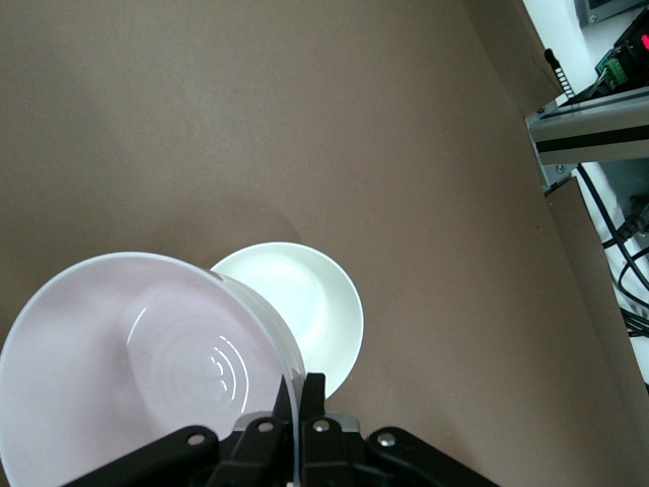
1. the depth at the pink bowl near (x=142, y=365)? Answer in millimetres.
~187 mm.
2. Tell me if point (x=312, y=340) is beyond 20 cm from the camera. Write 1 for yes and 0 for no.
1
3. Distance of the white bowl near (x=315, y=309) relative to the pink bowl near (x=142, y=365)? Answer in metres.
~0.129 m.
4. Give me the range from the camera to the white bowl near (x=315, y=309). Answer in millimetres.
~288 mm.
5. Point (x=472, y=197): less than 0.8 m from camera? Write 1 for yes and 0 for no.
1
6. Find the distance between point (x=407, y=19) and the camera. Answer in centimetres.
~30.2 cm.
